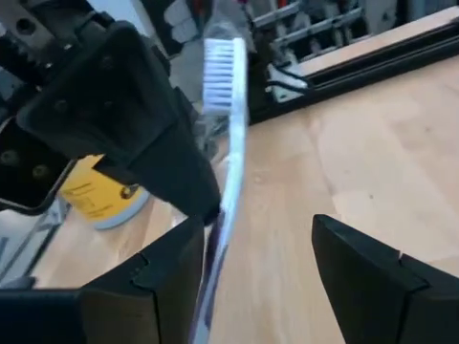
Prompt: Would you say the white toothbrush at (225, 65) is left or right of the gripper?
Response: Left.

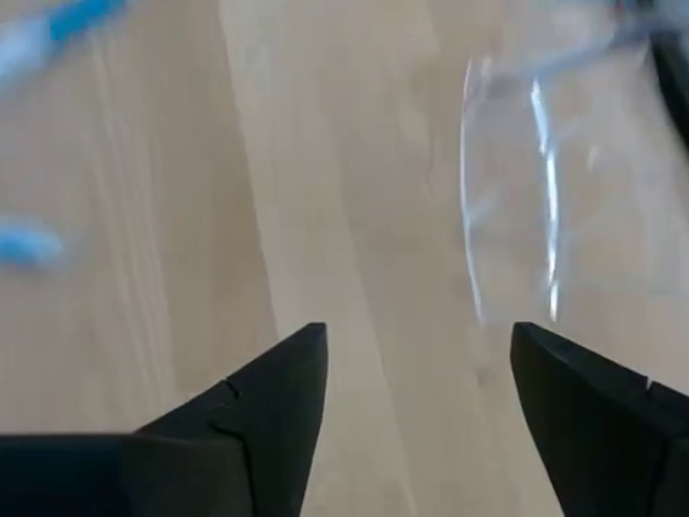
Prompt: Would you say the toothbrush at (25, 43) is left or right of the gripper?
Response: Left.

